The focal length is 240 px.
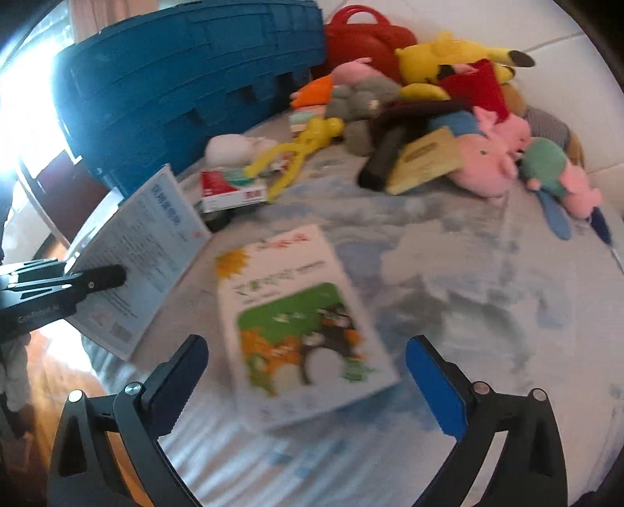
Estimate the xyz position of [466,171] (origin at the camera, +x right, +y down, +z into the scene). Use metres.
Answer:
(0.177, -0.105, 0.209)

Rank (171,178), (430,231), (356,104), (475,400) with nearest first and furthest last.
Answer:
(475,400) → (171,178) → (430,231) → (356,104)

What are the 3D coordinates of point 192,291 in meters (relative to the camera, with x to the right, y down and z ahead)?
(-0.110, 0.024, 0.211)

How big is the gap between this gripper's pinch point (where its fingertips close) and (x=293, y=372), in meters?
0.038

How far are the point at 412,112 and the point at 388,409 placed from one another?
0.362 m

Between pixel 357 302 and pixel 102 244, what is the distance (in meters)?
0.205

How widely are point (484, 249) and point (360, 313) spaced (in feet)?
0.516

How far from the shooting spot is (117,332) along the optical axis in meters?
0.158

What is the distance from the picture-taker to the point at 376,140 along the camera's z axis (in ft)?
1.006

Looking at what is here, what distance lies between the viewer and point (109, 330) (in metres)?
0.150

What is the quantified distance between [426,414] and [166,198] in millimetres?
270

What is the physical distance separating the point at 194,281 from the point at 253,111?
0.344m

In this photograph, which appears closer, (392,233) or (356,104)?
(392,233)

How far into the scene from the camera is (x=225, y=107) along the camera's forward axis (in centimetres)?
30.4

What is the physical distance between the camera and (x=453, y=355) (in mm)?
147

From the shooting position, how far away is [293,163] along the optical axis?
30.2 centimetres

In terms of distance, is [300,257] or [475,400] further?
[300,257]

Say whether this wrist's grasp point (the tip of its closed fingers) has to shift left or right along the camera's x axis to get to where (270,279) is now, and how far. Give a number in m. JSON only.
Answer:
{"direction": "left", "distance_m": 0.031}

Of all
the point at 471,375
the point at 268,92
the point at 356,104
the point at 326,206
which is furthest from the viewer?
the point at 268,92

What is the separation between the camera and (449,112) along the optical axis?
251 millimetres

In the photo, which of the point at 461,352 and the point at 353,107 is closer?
the point at 461,352

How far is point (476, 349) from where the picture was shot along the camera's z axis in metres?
0.146

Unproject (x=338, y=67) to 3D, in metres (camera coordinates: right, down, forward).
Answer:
(0.056, -0.366, 0.328)

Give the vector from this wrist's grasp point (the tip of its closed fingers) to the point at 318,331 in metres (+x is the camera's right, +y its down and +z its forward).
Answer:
(0.007, 0.009, 0.032)

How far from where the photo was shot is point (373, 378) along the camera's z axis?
136 mm

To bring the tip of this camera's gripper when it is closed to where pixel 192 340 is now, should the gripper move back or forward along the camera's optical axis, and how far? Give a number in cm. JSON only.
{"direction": "back", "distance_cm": 3.4}

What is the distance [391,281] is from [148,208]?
0.218 metres
